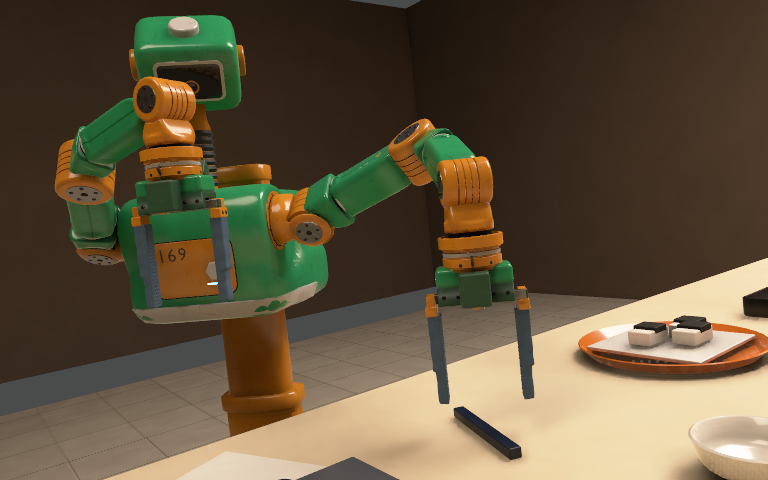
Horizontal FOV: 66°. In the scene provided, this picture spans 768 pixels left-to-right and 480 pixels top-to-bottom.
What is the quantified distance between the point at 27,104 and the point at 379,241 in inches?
161.35

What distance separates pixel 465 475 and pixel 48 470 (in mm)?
3233

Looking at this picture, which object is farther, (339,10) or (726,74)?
(339,10)

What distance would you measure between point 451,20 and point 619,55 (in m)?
2.403

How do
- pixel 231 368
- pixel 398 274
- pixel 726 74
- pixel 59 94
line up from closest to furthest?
pixel 231 368
pixel 726 74
pixel 59 94
pixel 398 274

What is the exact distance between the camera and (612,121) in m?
5.775

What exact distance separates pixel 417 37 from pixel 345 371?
16.831ft

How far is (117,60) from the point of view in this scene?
578.2 centimetres

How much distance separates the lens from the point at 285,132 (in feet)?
22.497

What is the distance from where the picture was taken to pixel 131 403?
4112 mm

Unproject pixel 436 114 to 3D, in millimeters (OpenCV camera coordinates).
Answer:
(688, -1644, 7745)

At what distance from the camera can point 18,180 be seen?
5267 millimetres

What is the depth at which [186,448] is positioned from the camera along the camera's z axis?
3.155 metres

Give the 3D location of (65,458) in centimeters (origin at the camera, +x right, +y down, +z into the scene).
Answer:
(-172.5, 118.4, 320.2)

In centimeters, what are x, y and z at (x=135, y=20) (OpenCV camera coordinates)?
(-247.7, -218.8, 589.1)

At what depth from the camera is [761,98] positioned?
15.509 ft

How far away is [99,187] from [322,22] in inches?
272.10

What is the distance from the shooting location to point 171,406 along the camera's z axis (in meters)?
3.940

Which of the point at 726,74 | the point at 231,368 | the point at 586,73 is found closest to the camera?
the point at 231,368

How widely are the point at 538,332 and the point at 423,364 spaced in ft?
3.813

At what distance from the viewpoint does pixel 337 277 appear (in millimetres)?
7238

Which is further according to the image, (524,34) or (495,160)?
(495,160)

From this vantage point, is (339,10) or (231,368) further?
(339,10)
